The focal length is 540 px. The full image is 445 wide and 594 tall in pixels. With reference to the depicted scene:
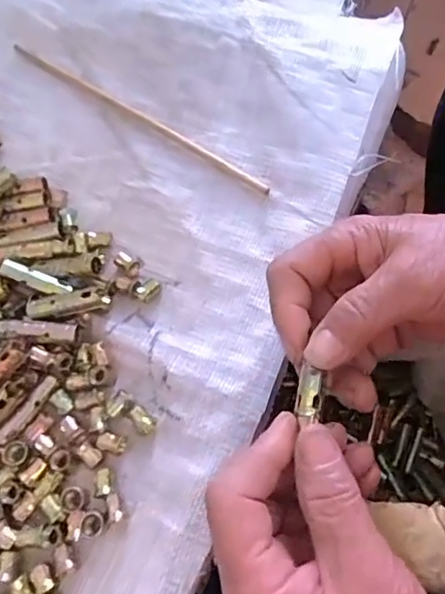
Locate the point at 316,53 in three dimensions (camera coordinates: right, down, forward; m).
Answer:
(0.062, -0.161, 0.340)

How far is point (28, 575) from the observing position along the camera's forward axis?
0.28m

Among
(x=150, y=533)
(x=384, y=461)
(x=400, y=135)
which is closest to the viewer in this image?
(x=150, y=533)

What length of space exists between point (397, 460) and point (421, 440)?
0.104ft

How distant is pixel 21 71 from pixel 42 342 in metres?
0.21

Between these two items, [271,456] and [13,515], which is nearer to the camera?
[271,456]

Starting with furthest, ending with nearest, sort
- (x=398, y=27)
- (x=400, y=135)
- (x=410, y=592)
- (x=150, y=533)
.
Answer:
(x=400, y=135) → (x=398, y=27) → (x=150, y=533) → (x=410, y=592)

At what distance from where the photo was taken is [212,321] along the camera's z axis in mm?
318

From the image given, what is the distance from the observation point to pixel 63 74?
15.17 inches

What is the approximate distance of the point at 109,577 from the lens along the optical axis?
281 millimetres

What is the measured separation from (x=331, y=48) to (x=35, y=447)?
0.29 meters

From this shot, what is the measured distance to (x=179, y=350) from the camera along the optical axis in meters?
0.31

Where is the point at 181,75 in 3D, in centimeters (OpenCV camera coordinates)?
(-2.8, -15.3, 36.6)

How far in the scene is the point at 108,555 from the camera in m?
0.28

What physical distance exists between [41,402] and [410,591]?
0.20 m

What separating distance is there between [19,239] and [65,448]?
4.93 inches

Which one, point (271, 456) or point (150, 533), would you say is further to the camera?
point (150, 533)

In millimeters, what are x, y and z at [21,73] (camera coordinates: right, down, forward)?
(-141, -160, 391)

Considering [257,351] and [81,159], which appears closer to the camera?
[257,351]

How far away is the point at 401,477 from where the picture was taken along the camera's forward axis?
0.50 meters

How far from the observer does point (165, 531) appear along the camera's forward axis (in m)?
0.28

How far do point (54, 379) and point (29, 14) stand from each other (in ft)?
0.89

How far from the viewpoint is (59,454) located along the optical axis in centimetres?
29.6
